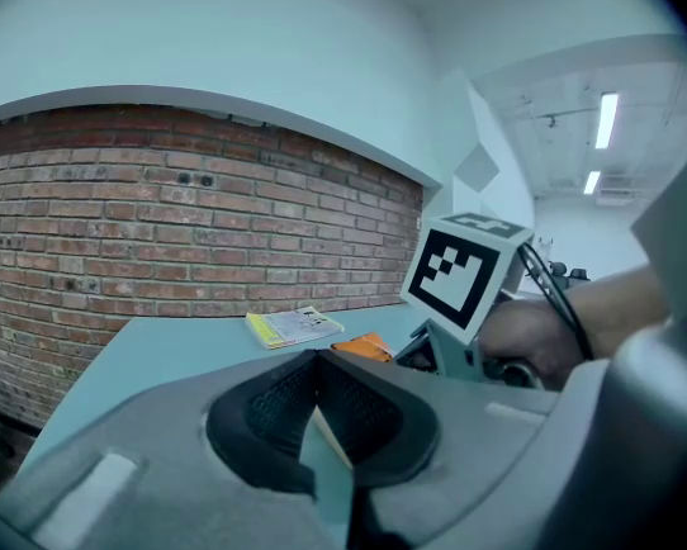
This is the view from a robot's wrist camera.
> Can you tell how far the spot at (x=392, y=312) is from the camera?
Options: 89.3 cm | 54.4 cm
89.3 cm
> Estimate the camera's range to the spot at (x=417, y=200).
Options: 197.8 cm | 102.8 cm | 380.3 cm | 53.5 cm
102.8 cm
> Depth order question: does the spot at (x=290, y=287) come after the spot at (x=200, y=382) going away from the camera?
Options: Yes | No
Yes
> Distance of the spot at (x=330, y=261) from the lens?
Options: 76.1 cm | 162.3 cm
76.1 cm
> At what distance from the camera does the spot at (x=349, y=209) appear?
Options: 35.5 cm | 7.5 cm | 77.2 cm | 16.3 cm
77.2 cm
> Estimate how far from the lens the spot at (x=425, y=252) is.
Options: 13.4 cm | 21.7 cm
13.4 cm
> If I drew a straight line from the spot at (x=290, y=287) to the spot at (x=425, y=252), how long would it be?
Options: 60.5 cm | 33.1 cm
60.5 cm
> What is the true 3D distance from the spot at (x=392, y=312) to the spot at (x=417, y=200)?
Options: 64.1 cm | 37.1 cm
64.1 cm
